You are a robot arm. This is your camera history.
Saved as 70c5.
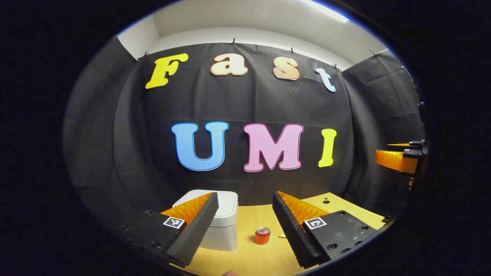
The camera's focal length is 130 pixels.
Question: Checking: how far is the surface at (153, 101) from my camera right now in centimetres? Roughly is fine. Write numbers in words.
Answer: sixty-two centimetres

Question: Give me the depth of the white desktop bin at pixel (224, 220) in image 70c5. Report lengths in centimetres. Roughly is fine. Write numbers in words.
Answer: twenty-nine centimetres

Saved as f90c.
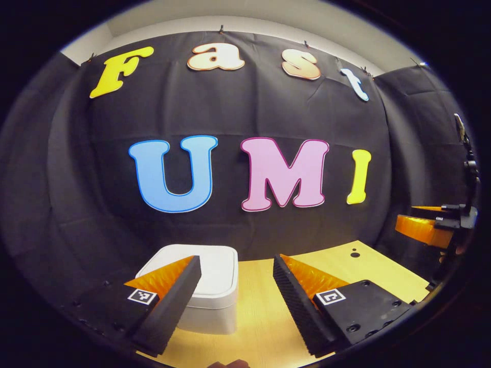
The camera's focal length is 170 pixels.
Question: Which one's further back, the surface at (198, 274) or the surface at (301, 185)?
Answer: the surface at (301, 185)

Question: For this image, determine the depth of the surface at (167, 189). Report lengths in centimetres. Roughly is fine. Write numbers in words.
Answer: fifty-seven centimetres

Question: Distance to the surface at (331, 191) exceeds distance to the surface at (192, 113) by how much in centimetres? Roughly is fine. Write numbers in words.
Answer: twelve centimetres

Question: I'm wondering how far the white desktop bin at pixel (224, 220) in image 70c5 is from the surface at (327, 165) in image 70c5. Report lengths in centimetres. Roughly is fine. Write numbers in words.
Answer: seventy-seven centimetres

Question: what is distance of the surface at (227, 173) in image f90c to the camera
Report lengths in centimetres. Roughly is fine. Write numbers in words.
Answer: sixty centimetres

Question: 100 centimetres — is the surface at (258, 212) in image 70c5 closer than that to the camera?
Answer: yes

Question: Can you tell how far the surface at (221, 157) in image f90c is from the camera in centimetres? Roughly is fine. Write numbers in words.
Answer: fifty-nine centimetres

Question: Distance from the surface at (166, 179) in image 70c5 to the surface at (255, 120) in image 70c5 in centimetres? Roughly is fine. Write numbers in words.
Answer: seventy-three centimetres

